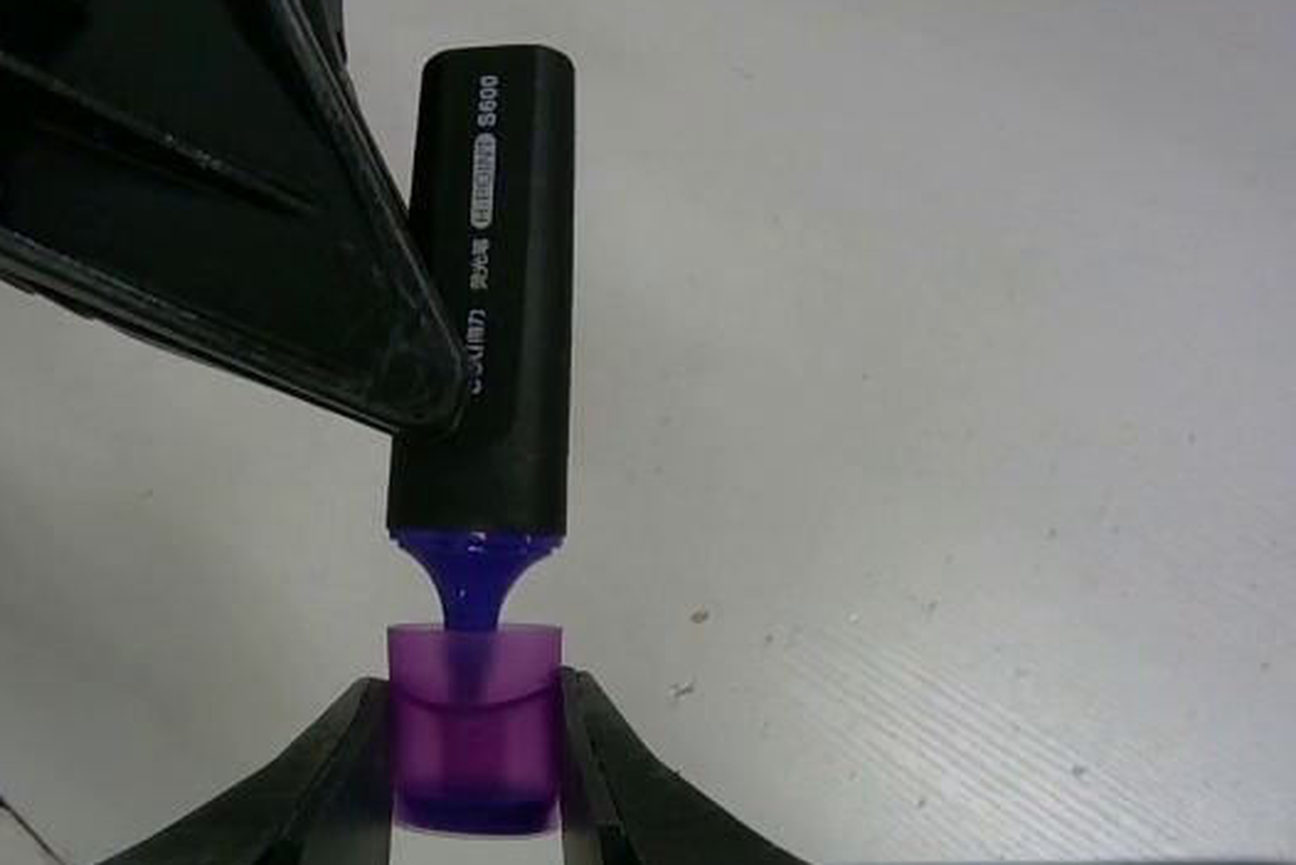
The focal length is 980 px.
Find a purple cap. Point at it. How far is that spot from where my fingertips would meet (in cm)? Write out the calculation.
Where the fingertips would meet: at (478, 697), depth ≈ 14.9 cm
Purple cap: at (476, 693), depth ≈ 13.8 cm
Ahead = object depth - fingertip depth = 13.8 - 14.9 = -1.1 cm
Right of the fingertips ≈ 0.0 cm
Down from the fingertips ≈ -0.2 cm
Distance = sqrt(ahead^2 + right^2 + down^2) = sqrt((-1.1)^2 + 0.0^2 + (-0.2)^2) = 1.1 cm
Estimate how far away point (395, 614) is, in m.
0.355
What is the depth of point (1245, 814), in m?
0.299
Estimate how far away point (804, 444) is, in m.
0.360
